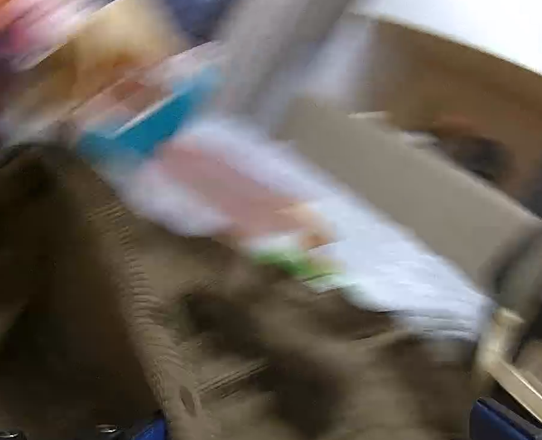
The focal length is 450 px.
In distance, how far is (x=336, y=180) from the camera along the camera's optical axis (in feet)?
6.289

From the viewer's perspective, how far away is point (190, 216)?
59.6cm

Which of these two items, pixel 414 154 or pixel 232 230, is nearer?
pixel 232 230

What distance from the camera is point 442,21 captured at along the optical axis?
182.8 cm

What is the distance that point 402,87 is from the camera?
2426 mm

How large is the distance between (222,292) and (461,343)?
2.717ft

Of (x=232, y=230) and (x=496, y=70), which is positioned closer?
(x=232, y=230)

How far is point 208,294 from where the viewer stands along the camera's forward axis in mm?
318

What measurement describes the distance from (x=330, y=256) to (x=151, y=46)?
1.634 feet

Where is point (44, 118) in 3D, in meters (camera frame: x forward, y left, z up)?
(0.680, 0.384, 0.184)

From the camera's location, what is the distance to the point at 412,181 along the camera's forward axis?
1680mm

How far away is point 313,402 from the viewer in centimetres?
26.2

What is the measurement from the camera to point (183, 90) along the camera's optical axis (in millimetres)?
680

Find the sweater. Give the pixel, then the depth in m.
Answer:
[327,371], 0.293 m

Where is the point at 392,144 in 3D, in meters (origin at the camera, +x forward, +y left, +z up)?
(1.794, -0.490, 0.323)

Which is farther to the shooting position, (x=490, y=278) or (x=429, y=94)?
(x=429, y=94)

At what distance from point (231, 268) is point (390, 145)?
61.39 inches

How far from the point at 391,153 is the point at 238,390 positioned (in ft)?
5.446
